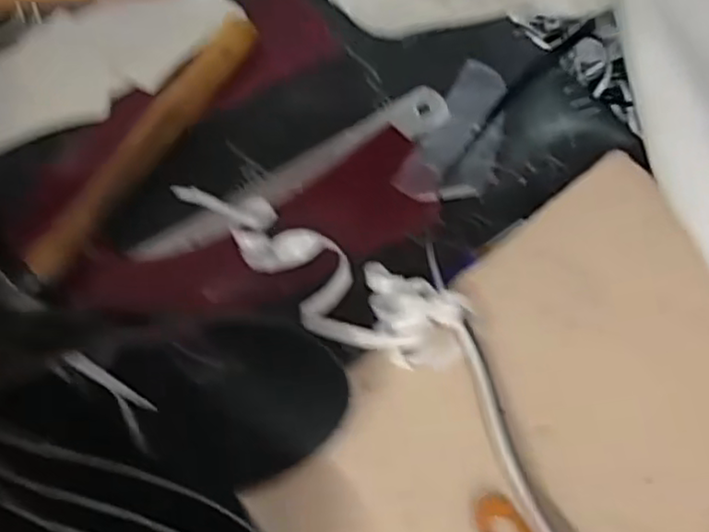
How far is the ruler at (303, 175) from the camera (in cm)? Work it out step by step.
Endpoints: (149, 261), (442, 98)
Actual span ~ 20.6 cm
Apparent span = sqrt((442 - 149)**2 + (261 - 98)**2) = 335 px
Focal length ~ 670 px
Depth = focal length * actual span / apparent span = 670 * 20.6 / 335 = 41.2 cm
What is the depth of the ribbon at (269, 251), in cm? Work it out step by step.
Endpoints: (172, 189), (466, 331)
Actual span ~ 18.3 cm
Apparent span = sqrt((466 - 172)**2 + (331 - 189)**2) = 326 px
Depth = focal length * actual span / apparent span = 670 * 18.3 / 326 = 37.6 cm
